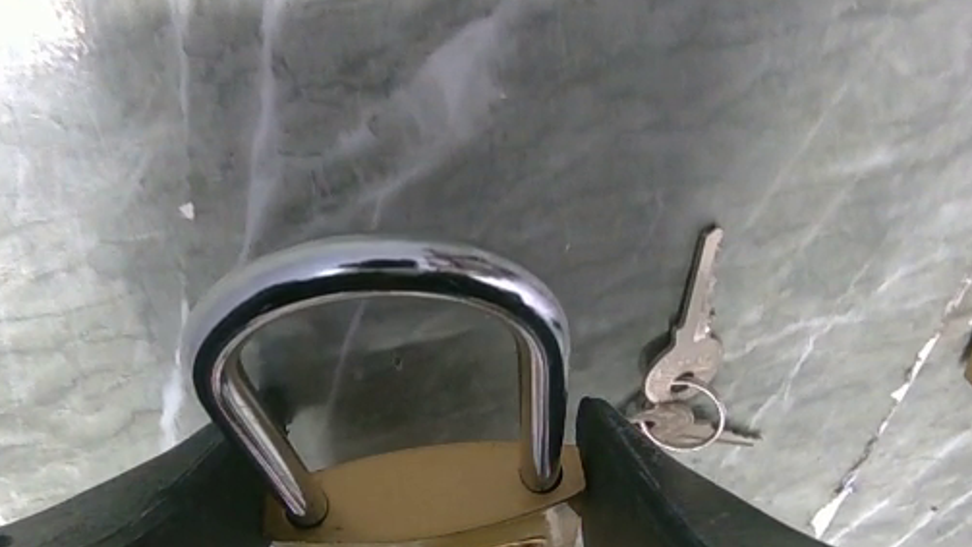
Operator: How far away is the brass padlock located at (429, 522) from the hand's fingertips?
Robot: Roughly 2.7 cm.
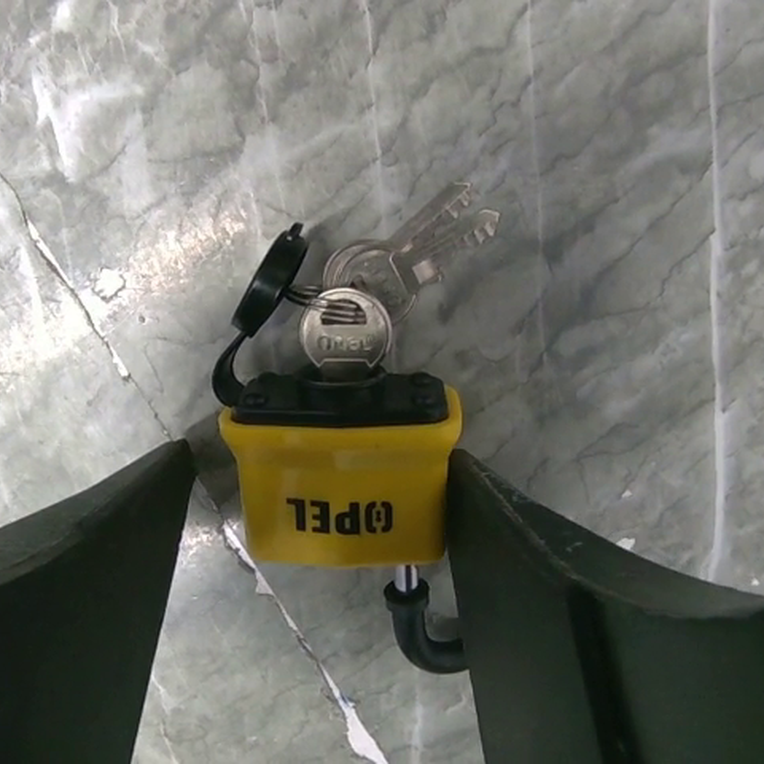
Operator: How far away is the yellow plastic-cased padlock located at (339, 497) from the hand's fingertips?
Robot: Roughly 2.2 cm.
